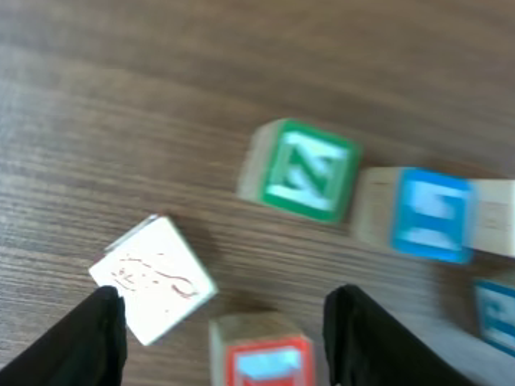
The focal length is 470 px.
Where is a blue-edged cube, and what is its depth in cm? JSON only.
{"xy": [415, 202], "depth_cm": 16.9}
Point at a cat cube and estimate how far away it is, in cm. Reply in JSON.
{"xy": [304, 160], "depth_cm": 16.3}
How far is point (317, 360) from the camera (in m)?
0.193
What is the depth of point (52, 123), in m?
0.183
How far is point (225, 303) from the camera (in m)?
0.188
